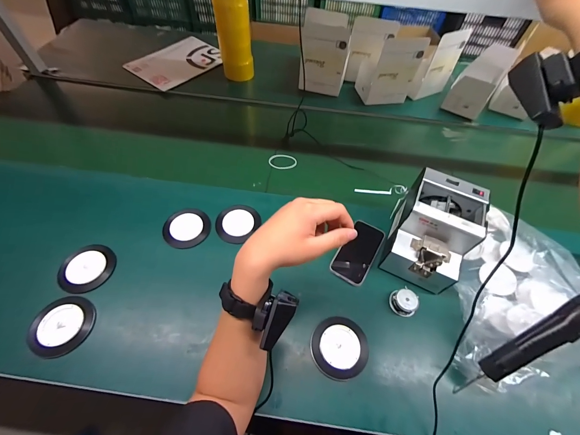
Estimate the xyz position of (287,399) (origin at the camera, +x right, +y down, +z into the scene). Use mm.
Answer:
(-4, 294, 431)

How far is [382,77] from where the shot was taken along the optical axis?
0.830 m

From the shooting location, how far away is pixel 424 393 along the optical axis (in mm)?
442

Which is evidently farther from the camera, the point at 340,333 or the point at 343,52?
the point at 343,52

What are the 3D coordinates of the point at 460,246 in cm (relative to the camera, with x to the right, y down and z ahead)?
(32.2, 5.4, 50.4)

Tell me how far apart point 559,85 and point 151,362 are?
0.629 meters

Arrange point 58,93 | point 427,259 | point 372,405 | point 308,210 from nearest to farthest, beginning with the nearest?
point 308,210 < point 372,405 < point 427,259 < point 58,93

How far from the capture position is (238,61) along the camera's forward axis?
36.63 inches

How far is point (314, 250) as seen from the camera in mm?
316

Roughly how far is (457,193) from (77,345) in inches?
29.11

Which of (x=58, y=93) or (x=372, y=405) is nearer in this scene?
(x=372, y=405)

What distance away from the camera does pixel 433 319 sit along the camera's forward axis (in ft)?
1.642

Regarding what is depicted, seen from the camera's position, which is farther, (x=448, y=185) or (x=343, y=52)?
(x=343, y=52)

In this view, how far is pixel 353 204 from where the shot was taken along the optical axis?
0.697 meters

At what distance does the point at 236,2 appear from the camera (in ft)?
2.664

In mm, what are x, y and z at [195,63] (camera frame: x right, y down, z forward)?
(-356, -578, 1003)

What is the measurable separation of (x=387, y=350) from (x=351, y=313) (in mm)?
86

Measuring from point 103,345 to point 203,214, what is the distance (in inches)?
11.60

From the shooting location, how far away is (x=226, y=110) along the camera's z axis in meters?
1.073

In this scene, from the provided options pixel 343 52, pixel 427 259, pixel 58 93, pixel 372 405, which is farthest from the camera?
pixel 58 93

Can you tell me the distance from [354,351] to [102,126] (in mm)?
1247

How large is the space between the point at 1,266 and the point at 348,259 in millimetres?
733

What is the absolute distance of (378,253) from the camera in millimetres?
576
